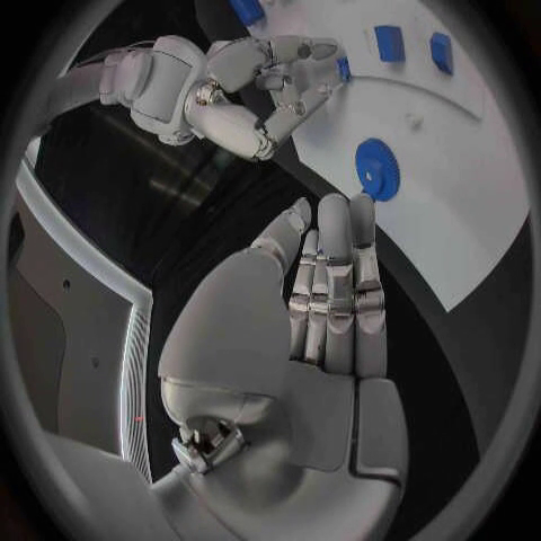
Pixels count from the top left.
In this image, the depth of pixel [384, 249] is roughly 8.6 inches.
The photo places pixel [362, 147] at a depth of 5.2 inches.
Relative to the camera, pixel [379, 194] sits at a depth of 5.5 inches.
